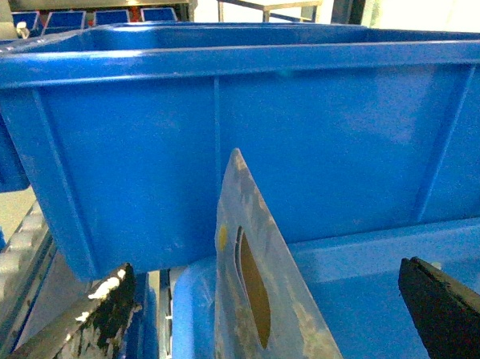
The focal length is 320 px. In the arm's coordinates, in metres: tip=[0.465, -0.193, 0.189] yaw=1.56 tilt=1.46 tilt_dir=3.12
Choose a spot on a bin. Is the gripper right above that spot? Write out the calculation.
Bin: at (220, 136)
Where the gripper would land: (271, 272)
Offset right in the image ≈ -0.021 m
Offset up in the image ≈ 0.131 m
Image right, in the arm's axes = (cos(yaw), sin(yaw)) = (cos(1.56), sin(1.56)) = (0.011, 1.000)
Image up, in the arm's axes = (-sin(yaw), cos(yaw)) = (-1.000, 0.011)
Move = offset right * image right + offset up * image up = -0.021 * (0.011, 1.000) + 0.131 * (-1.000, 0.011) = (-0.131, -0.020) m
Target = tip + move = (0.465, -0.193) + (-0.131, -0.020) = (0.334, -0.213) m
Distance to move = sqrt((-0.131)^2 + (-0.020)^2) = 0.133 m
Lined up (within 0.02 m)? 0.133 >= 0.02, so no
